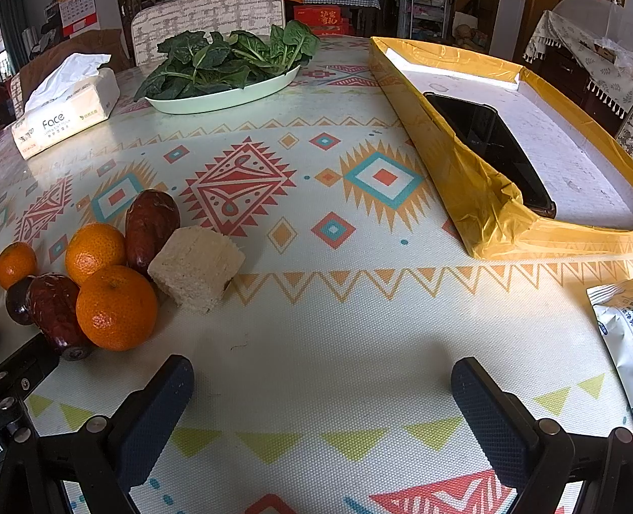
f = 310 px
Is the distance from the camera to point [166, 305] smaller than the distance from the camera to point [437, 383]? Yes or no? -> no
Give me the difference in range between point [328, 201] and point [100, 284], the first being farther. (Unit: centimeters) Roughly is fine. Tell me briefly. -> By about 7 cm.
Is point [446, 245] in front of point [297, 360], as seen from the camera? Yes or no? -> no
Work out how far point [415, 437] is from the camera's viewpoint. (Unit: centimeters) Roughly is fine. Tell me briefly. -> The camera is 10 cm from point [415, 437].
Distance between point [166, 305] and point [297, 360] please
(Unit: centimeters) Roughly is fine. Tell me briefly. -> About 7 cm, straight-line.
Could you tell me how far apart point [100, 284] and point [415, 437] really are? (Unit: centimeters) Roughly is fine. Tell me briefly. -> I'd say 13 cm.
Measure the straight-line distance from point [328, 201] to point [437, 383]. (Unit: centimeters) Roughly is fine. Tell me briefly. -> Best guess: 11 cm.
